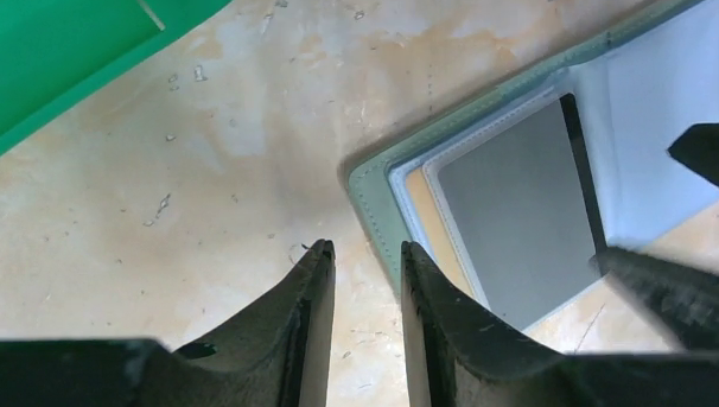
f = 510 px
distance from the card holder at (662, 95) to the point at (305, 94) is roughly 14 cm
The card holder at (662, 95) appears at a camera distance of 19 cm.
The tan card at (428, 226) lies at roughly 17 cm from the camera.
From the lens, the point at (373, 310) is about 19 cm away.
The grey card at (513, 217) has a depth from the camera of 18 cm.
